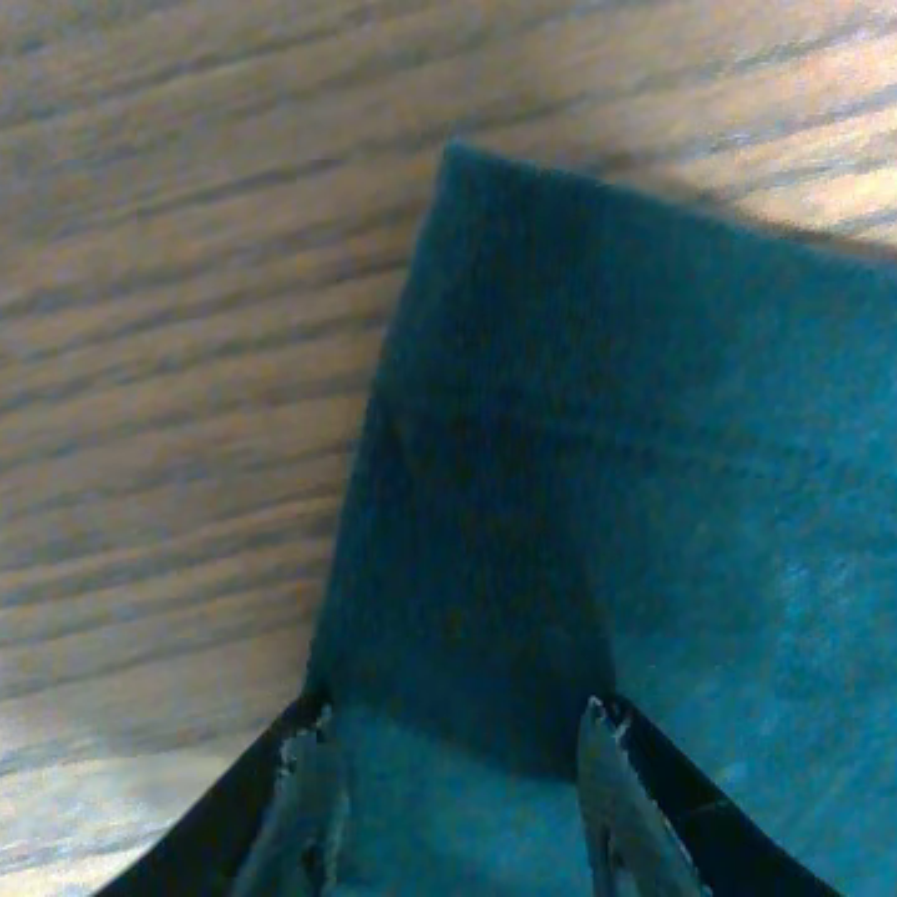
Question: right shift needed to reach the fabric at (781, 489)? (Y/N)
Answer: Y.

